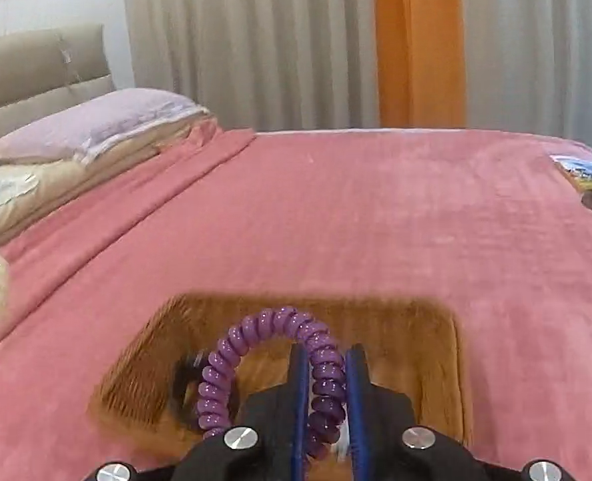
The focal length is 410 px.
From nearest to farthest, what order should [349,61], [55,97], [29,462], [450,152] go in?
[29,462], [450,152], [55,97], [349,61]

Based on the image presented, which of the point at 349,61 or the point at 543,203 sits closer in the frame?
the point at 543,203

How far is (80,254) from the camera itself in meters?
0.67

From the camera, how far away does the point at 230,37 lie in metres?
1.94

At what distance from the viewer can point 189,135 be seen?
1367 mm

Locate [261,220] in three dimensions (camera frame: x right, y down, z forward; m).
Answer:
(-0.062, -0.036, 0.731)

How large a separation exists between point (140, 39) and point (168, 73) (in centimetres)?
29.1

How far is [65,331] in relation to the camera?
483 millimetres

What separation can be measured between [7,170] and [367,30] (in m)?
1.60

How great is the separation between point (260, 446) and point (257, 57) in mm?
2123

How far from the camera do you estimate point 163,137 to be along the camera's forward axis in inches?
49.68

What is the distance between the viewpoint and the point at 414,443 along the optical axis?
0.07 metres

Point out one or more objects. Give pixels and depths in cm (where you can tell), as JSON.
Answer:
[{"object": "pink blanket", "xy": [530, 293], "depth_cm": 43.8}, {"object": "purple spiral coil bracelet", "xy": [223, 367]}]

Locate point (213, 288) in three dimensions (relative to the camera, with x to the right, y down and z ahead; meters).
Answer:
(-0.110, 0.063, 0.541)

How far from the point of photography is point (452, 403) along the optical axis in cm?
25.7

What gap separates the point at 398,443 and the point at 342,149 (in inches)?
44.05

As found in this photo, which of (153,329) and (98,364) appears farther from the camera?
(98,364)

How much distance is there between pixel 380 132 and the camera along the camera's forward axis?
1.31 metres
